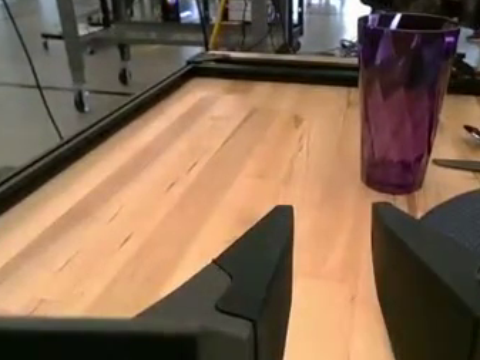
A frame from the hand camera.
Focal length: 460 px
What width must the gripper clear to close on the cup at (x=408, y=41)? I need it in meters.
approx. 0.070 m

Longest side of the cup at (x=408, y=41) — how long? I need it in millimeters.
approx. 171 mm

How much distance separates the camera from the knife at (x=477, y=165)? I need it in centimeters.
approx. 49.5 cm

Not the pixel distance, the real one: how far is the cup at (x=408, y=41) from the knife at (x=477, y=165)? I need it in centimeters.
approx. 19.3 cm

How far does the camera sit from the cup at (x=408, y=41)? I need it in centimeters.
approx. 37.2 cm

